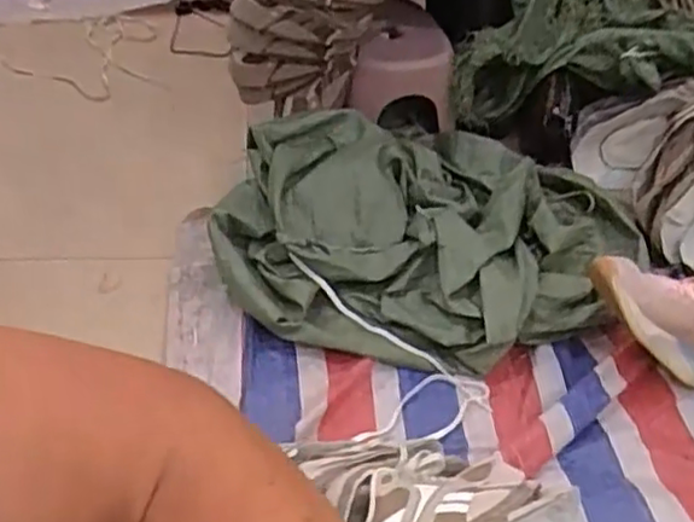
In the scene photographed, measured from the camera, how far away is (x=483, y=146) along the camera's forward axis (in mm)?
1389

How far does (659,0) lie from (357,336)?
99.8 cm

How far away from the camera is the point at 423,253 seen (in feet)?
3.737

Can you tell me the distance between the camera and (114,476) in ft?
0.782

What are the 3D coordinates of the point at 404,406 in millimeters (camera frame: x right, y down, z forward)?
(79, 198, 1036)

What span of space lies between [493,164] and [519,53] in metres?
0.236

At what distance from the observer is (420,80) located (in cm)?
132.8

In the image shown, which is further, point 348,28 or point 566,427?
point 348,28

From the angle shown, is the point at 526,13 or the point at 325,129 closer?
the point at 325,129

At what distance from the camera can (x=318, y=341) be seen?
3.538ft

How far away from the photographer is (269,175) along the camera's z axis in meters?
1.228

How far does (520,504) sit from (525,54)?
36.80 inches

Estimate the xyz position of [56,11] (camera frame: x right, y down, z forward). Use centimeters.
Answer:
(-65.1, -55.8, 171.6)

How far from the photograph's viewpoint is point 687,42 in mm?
1416

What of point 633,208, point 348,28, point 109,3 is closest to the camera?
point 348,28

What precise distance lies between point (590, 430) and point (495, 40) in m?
0.743

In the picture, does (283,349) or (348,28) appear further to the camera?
(348,28)

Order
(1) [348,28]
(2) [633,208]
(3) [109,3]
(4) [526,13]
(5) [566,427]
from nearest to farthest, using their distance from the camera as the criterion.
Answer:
(5) [566,427], (1) [348,28], (2) [633,208], (4) [526,13], (3) [109,3]

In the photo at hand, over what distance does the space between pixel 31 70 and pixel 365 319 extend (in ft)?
3.245

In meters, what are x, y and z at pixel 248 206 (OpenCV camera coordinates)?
(-0.164, -0.091, 1.268)

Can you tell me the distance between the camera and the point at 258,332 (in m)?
1.095

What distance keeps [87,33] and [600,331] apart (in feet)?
4.226

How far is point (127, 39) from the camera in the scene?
1.737 meters
